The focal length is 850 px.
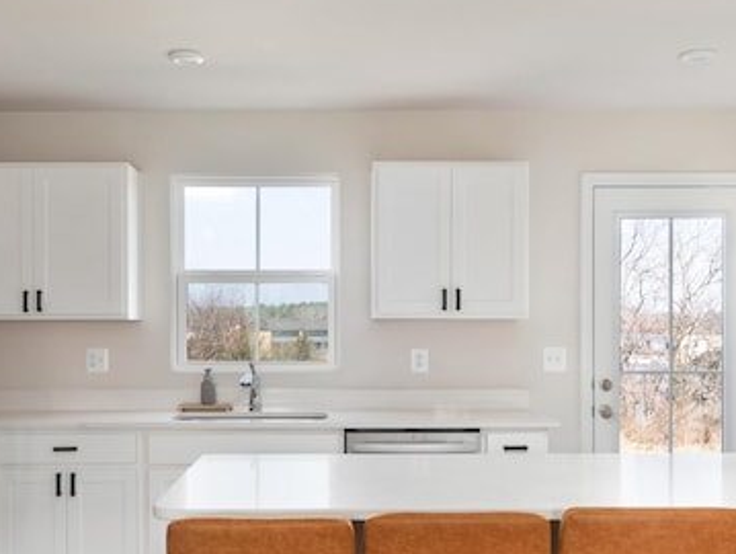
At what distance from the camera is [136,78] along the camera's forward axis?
3972mm

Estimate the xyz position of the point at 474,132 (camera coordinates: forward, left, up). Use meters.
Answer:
(4.70, -0.57, 0.77)

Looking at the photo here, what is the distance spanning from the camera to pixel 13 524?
12.6 ft

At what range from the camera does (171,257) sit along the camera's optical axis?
455cm

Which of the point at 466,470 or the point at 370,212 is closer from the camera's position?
the point at 466,470

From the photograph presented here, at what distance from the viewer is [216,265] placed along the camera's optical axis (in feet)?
15.1

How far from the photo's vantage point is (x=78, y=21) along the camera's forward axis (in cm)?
323

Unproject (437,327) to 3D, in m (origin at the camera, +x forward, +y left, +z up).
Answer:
(4.63, -0.37, -0.28)

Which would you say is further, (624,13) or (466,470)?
(624,13)

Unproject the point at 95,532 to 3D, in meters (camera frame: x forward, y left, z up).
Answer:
(3.85, 1.28, -1.20)

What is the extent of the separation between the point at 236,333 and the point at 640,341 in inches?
86.0

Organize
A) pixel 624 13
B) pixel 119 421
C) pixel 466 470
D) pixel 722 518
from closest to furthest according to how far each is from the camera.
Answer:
pixel 722 518 < pixel 466 470 < pixel 624 13 < pixel 119 421

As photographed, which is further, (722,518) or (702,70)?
(702,70)

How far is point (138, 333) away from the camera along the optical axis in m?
4.53

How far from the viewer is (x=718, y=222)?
4741 millimetres

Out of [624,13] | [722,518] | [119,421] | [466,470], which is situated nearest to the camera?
[722,518]

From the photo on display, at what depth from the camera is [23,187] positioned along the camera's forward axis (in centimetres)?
423

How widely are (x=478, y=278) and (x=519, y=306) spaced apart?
25cm

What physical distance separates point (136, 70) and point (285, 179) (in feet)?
3.49

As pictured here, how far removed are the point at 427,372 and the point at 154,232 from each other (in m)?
1.66

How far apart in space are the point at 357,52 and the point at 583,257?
1.79 meters

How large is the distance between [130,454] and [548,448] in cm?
207

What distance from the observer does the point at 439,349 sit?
4634mm
